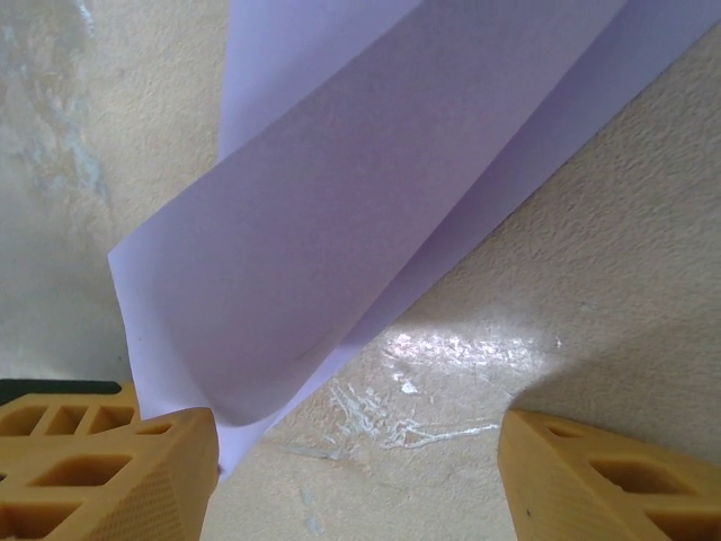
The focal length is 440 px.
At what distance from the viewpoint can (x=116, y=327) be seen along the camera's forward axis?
159mm

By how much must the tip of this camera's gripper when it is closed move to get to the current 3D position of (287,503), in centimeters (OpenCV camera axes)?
(-2.4, 4.4, 5.2)

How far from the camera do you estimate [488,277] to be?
8.2 centimetres

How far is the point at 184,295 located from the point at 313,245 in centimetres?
2.8

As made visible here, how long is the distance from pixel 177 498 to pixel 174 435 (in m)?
0.01

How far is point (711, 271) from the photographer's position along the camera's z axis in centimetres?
6.4

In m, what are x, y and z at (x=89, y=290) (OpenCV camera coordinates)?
(-0.097, 0.008, 0.159)

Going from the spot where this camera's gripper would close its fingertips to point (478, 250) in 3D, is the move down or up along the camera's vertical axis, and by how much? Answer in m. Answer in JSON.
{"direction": "up", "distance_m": 0.037}

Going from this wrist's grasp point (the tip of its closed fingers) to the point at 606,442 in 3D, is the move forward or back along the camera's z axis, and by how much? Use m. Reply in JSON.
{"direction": "back", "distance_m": 0.019}

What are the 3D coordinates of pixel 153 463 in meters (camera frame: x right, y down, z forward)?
(-0.032, 0.030, 0.068)

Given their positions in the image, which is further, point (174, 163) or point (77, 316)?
point (77, 316)

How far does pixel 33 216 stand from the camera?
16.0cm

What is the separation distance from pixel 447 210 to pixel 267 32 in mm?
49

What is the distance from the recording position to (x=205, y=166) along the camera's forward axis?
4.21 inches

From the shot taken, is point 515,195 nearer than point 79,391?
Yes

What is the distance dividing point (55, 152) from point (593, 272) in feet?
0.50

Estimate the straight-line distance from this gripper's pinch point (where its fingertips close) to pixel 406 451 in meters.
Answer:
0.02

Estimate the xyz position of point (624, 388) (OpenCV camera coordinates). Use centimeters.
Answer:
(4.6, 2.1, 7.7)

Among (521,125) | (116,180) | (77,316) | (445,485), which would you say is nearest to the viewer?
(521,125)

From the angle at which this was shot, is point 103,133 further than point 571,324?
Yes

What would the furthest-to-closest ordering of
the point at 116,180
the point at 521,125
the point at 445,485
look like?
the point at 116,180, the point at 445,485, the point at 521,125

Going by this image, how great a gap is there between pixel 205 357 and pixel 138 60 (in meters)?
0.07

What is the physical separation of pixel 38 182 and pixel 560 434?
171 millimetres

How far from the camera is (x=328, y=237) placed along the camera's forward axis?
0.07 m

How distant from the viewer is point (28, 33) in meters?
0.12

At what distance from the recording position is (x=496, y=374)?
0.290ft

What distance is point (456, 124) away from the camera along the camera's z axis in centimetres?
6.1
